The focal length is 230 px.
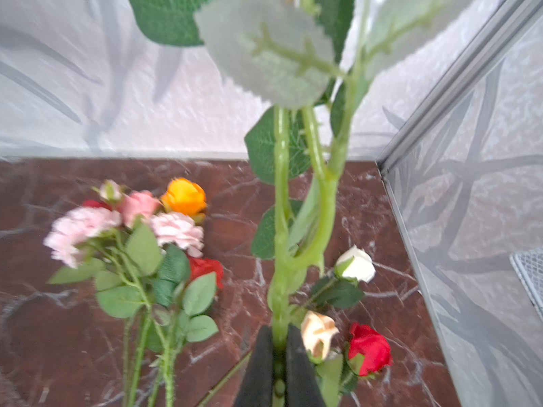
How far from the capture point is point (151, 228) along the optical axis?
28.3cm

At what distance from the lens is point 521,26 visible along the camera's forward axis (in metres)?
0.29

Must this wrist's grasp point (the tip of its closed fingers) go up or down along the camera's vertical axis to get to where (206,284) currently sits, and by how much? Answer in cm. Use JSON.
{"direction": "down", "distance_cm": 4.4}

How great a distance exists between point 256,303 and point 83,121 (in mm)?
401

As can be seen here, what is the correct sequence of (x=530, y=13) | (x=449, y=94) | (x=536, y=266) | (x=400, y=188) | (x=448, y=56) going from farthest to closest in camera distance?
(x=400, y=188) → (x=449, y=94) → (x=448, y=56) → (x=530, y=13) → (x=536, y=266)

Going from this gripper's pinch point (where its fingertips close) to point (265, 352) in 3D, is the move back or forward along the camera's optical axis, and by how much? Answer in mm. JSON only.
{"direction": "back", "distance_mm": 18}

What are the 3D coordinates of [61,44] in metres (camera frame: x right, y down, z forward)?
(-0.265, -0.189, 0.297)

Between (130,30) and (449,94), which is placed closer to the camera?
(130,30)

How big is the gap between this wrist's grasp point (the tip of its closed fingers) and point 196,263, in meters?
0.24

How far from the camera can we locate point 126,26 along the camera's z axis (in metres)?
0.29

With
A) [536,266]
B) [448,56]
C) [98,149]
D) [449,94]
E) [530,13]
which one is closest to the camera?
[536,266]

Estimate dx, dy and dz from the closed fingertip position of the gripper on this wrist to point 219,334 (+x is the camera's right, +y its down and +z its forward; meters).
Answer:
(-0.073, 0.121, 0.226)

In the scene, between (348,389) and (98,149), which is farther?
(98,149)

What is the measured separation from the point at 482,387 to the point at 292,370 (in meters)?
0.47

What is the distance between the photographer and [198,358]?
0.30 m

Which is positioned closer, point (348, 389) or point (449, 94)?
point (348, 389)

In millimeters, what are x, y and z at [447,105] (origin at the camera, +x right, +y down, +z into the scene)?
(300, -156, 387)

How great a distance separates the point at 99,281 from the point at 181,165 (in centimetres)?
22.8

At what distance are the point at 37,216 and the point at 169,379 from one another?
31.1 cm

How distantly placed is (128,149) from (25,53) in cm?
16.5

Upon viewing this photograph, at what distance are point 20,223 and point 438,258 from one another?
69.2 centimetres

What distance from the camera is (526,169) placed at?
29.3 cm

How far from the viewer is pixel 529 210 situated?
290 millimetres

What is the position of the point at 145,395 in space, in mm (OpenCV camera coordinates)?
(-154, 220, 282)

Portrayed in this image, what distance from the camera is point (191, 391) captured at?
289 millimetres

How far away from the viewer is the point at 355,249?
14.32 inches

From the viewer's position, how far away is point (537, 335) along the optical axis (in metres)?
0.28
